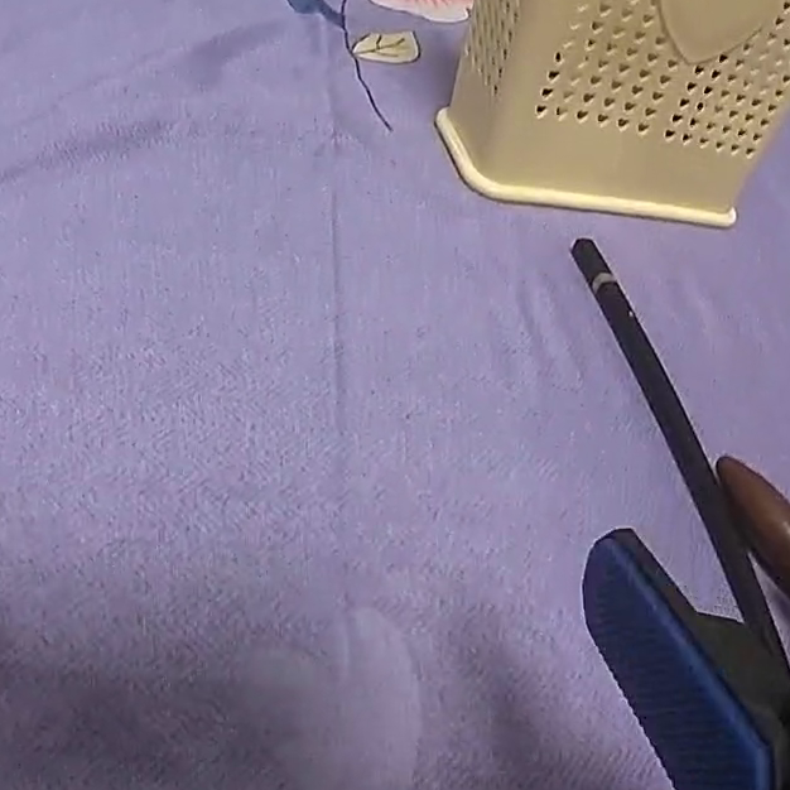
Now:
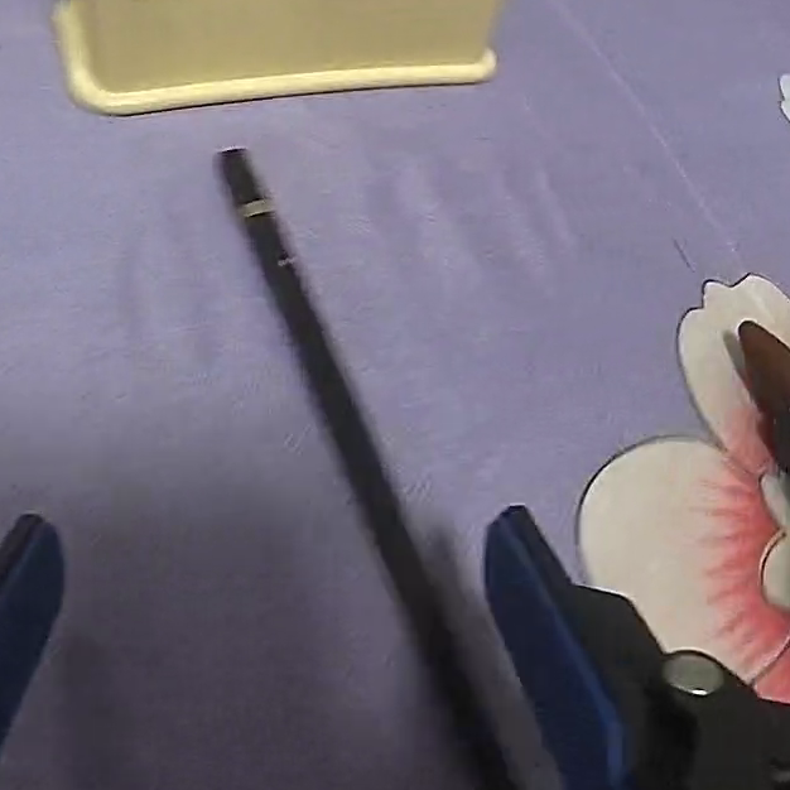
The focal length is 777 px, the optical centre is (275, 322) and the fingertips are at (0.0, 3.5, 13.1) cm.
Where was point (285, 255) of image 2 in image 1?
[631, 310]
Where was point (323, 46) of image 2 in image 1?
[634, 180]
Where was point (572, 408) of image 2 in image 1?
out of view
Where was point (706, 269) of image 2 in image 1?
out of view
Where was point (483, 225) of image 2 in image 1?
[738, 322]
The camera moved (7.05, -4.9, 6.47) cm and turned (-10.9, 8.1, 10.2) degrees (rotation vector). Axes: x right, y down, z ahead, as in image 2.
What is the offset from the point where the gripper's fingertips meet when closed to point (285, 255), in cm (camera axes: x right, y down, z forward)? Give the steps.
Match in image 1: (631, 310)
Lens distortion: too large to triangulate
Depth by eye ≈ 17.3 cm
Right of the camera = (x − centre x) × depth / focal length = (285 − 275) × 17.3 / 777 = 0.2 cm
Down from the camera = (y − centre y) × depth / focal length = (255 − 322) × 17.3 / 777 = -1.5 cm
From the fingertips = (right, down, depth) − fingertips = (0.2, -1.5, 17.3) − (0.0, 3.5, 13.1) = (0.2, -5.0, 4.2) cm
Between the fingers? no
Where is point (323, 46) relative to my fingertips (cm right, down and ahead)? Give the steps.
Match in image 1: (634, 180)
Lens distortion: too large to triangulate
Depth by eye ≈ 20.6 cm
Right of the camera ≈ 1.3 cm
Down from the camera ≈ -7.7 cm
From the fingertips = (right, down, depth) − fingertips = (1.3, -7.7, 20.6) − (0.0, 3.5, 13.1) = (1.3, -11.2, 7.5) cm
Between the fingers? no
